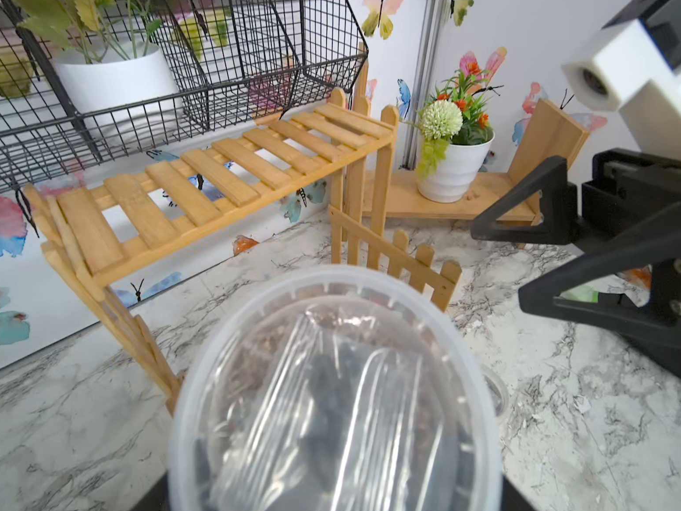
Can you tell if point (629,466) is closer to the camera than point (302,240)?

Yes

Depth check: which is nearer the camera, point (482,499) or point (21,266)?

point (482,499)

So how far is point (482,499) from point (440,23) (mm)? Just the number.

817

In this picture, how far from the camera is point (482,307) (mm)? Just the number.

504

depth of point (535,463)
Answer in mm. Just the number.

349

distance camera point (440,23)
Answer in mm. Just the number.

659

Tell me how far it is between point (535,463) and point (302,240). Answer in mm. Just the number.

479

